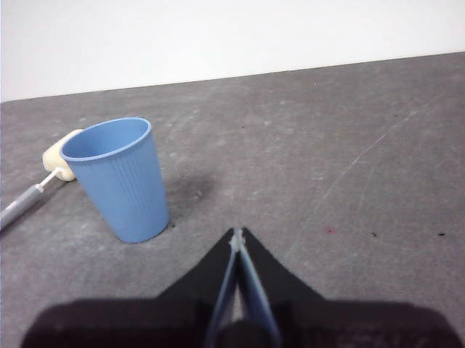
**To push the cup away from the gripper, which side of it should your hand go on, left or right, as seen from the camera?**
right

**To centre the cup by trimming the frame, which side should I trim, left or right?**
right

